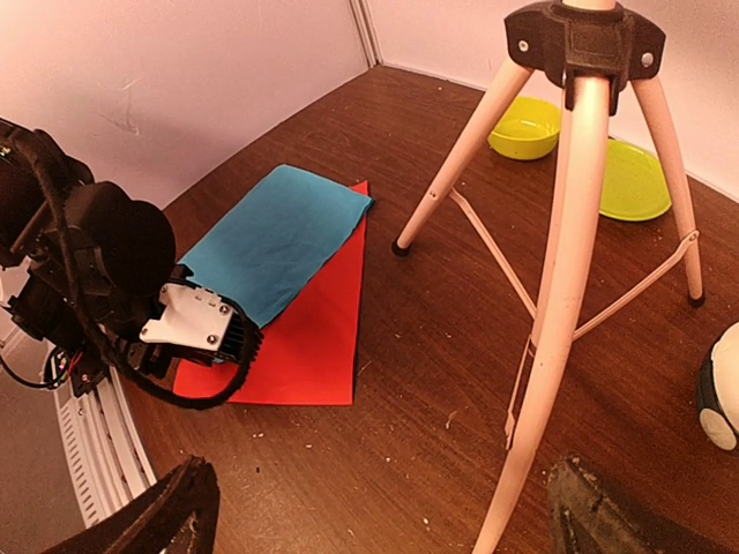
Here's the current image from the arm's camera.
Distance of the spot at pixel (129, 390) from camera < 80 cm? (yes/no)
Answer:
Yes.
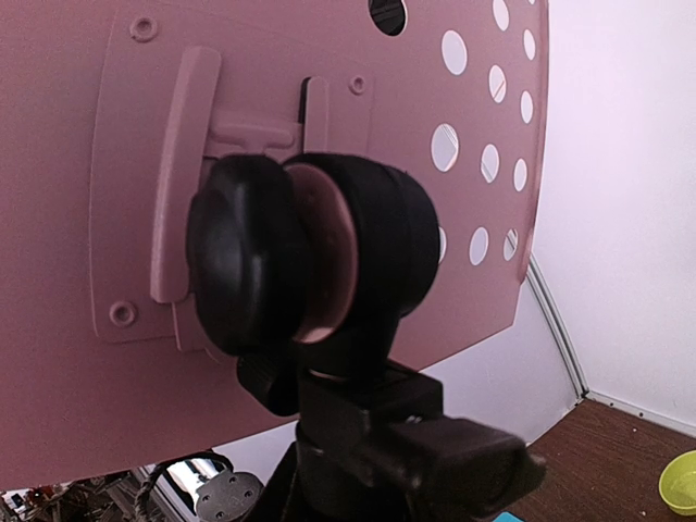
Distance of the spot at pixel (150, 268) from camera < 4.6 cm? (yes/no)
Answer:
No.
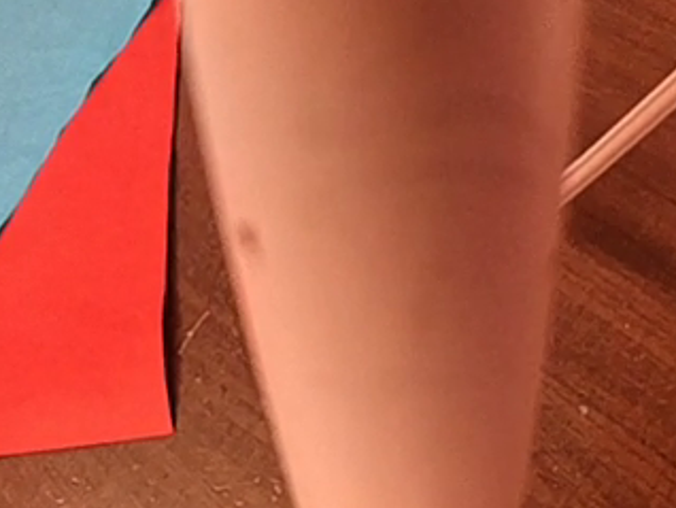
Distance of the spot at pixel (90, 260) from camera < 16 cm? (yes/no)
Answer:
No.
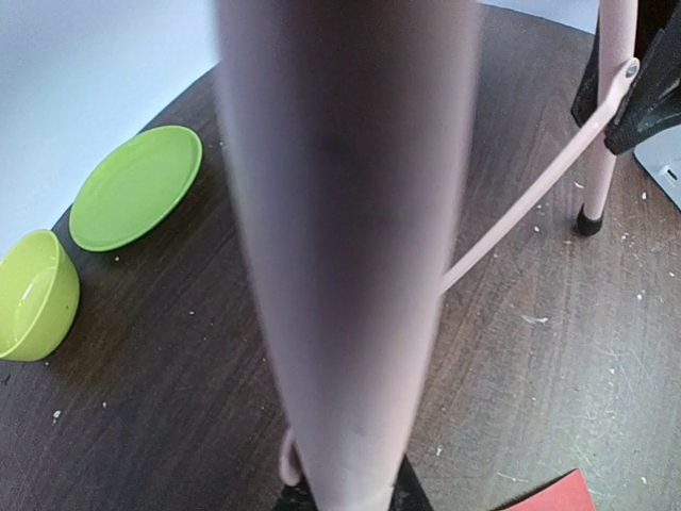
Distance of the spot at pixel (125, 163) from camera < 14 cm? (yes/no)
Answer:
No.
